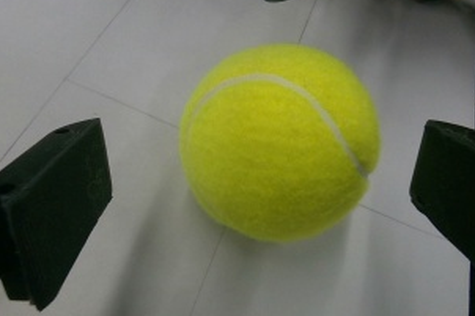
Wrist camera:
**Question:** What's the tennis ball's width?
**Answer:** Best guess: 6.2cm.

